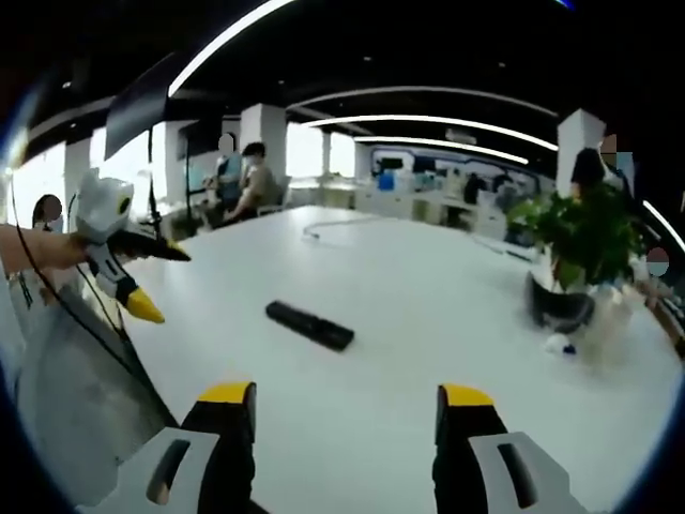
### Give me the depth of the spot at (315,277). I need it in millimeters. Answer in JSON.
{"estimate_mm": 481}

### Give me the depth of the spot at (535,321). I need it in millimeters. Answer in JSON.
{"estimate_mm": 320}

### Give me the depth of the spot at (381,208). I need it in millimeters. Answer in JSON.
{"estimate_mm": 2551}

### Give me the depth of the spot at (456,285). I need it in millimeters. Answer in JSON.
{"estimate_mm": 469}

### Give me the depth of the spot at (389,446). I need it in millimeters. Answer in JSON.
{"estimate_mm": 170}

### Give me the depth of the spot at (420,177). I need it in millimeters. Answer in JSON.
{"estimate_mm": 2998}

